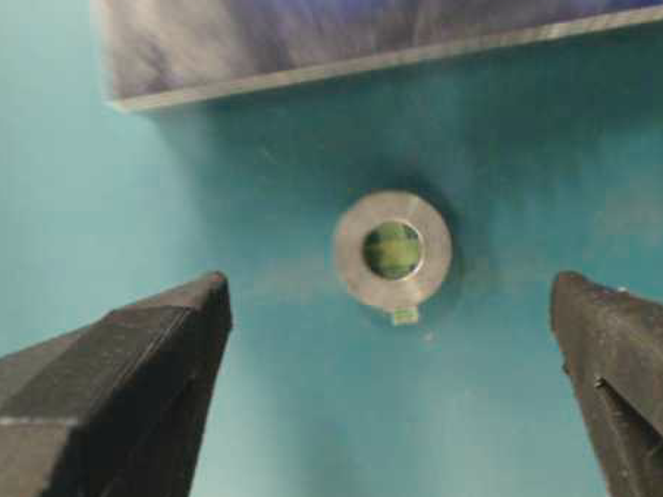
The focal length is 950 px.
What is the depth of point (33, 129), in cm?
19.5
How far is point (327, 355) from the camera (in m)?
0.195
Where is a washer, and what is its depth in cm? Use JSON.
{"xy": [392, 247], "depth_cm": 19.0}
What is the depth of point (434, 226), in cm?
18.8
